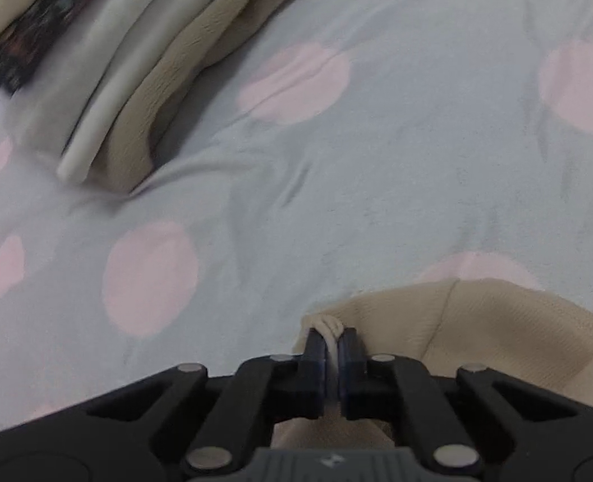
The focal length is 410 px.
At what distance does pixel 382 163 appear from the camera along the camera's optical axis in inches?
7.96

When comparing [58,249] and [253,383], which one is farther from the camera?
[58,249]

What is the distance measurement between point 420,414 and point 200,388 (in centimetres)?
4.5

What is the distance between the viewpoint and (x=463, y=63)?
206mm

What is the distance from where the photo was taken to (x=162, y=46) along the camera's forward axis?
22.9cm

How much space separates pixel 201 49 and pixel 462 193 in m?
0.17

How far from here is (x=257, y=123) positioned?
0.784ft

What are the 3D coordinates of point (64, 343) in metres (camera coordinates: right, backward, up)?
(-0.154, -0.241, -0.067)

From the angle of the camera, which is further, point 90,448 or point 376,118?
point 376,118

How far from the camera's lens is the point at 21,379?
0.818 ft

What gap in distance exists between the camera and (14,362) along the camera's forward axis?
0.26 metres

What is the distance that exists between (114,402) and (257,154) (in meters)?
0.18

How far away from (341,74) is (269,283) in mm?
127

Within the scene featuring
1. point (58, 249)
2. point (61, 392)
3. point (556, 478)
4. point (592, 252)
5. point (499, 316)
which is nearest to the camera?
point (556, 478)

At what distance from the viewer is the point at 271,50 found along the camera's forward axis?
0.856ft

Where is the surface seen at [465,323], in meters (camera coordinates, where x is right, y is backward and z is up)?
(0.056, -0.131, -0.028)

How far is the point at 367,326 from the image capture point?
0.15 meters

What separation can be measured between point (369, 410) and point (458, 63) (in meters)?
0.20

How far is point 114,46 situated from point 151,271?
0.435 ft

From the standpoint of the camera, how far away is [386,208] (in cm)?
19.3

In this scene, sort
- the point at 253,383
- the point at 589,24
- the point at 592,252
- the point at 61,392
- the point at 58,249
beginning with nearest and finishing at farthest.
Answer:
the point at 253,383 < the point at 592,252 < the point at 589,24 < the point at 61,392 < the point at 58,249

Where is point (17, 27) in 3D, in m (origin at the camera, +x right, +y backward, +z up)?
(-0.148, -0.161, 0.108)
